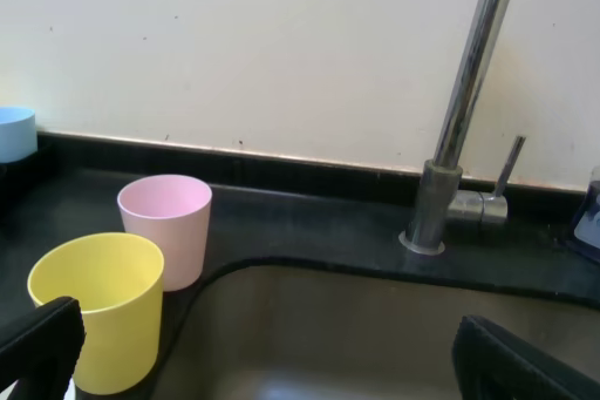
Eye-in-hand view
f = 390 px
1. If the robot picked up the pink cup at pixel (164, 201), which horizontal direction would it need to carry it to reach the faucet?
right
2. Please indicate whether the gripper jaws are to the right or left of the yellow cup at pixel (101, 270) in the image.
right
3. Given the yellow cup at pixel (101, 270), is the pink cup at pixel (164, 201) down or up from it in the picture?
up
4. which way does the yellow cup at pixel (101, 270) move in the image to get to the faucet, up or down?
up
